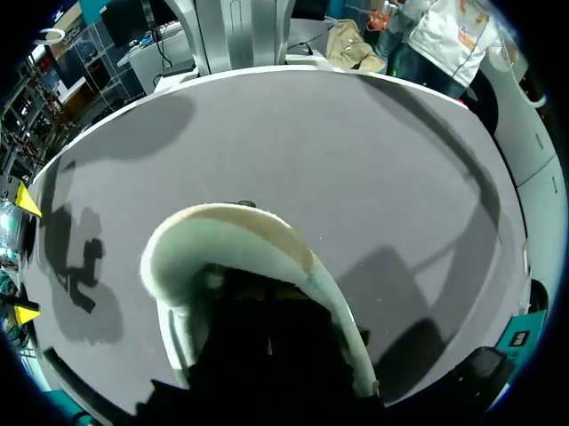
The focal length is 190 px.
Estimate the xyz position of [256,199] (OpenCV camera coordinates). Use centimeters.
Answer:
(-1.9, -1.1, 16.7)

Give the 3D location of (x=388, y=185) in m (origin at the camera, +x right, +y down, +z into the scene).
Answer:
(0.119, -0.028, 0.177)

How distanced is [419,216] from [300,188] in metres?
0.14

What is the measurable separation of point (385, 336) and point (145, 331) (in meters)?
0.23

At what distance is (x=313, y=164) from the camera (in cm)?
18.2

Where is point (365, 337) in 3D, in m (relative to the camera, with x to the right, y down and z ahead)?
(0.077, 0.110, 0.124)

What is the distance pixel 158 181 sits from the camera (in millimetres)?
173

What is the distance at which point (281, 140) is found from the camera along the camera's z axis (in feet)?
0.63

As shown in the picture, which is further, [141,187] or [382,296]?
[141,187]

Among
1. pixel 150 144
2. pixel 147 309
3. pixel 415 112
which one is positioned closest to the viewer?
pixel 147 309

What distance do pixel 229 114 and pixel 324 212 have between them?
0.17 m

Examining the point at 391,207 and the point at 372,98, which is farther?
the point at 372,98

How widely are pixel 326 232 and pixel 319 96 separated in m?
0.20

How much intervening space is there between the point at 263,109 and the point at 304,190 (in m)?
0.12

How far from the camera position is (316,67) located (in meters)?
0.27

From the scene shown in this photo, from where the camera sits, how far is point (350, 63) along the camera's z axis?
1001mm

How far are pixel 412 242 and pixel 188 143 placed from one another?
10.61 inches

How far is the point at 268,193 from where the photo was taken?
6.69 inches

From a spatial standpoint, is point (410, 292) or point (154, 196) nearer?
point (410, 292)

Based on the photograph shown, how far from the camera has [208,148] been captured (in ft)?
0.62

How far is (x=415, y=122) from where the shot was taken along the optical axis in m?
0.22

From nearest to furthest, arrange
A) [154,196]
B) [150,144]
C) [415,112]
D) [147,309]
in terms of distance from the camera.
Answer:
[147,309] → [154,196] → [150,144] → [415,112]

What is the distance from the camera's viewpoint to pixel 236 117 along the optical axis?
20.6 cm
